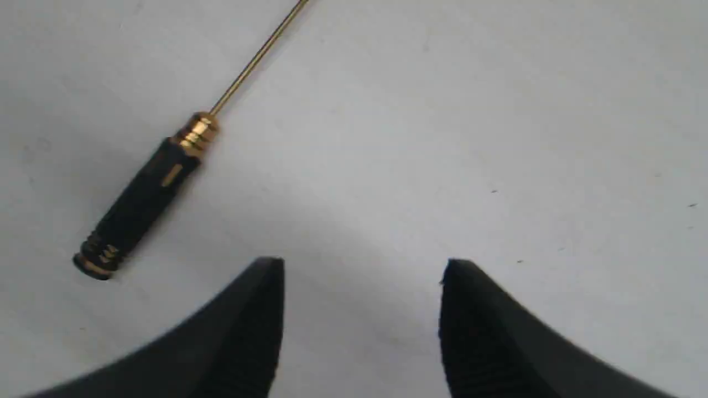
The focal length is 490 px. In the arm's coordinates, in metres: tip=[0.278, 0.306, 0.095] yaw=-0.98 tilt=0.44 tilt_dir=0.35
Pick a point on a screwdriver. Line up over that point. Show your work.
Screwdriver: at (146, 198)
Where the gripper would land: (330, 251)
Error right in the image ~ -0.083 m
Error up in the image ~ 0.025 m
Image right, in the arm's axes = (cos(yaw), sin(yaw)) = (cos(-0.98), sin(-0.98)) = (0.557, -0.830)
Image up, in the arm's axes = (-sin(yaw), cos(yaw)) = (0.830, 0.557)
Move = error right * image right + error up * image up = -0.083 * (0.557, -0.830) + 0.025 * (0.830, 0.557) = (-0.025, 0.083) m
New position = tip + move = (0.278, 0.306) + (-0.025, 0.083) = (0.253, 0.389) m
Length of the move = sqrt((-0.025)**2 + 0.083**2) = 0.087 m
Lined up already (within 0.02 m)? 0.087 >= 0.02, so no
